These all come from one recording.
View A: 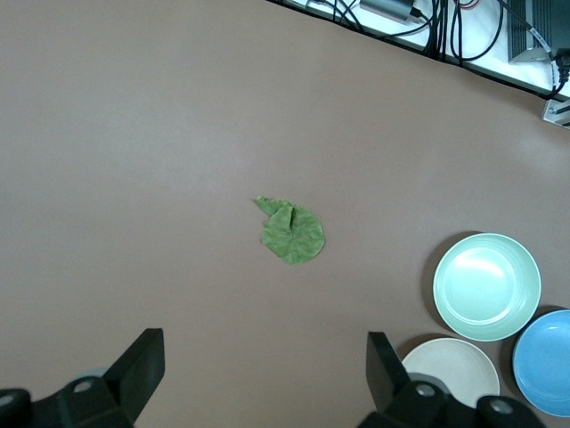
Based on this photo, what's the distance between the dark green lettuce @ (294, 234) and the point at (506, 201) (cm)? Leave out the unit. 40.7
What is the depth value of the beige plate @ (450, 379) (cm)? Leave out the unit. 63.8
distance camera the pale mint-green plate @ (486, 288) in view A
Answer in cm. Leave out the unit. 63.9
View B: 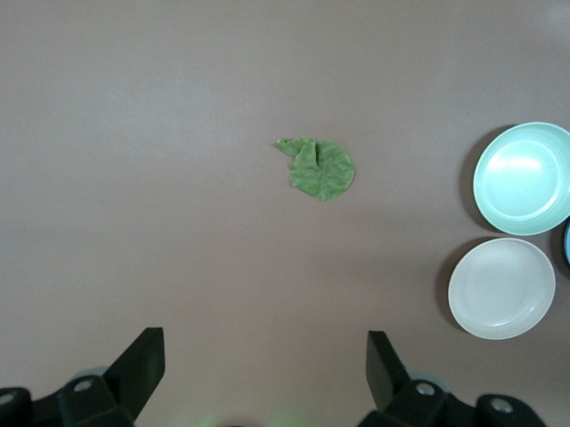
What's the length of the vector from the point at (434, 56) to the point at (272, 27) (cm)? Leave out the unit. 28.4
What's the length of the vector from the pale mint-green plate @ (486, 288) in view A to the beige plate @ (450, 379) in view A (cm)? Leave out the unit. 18.3
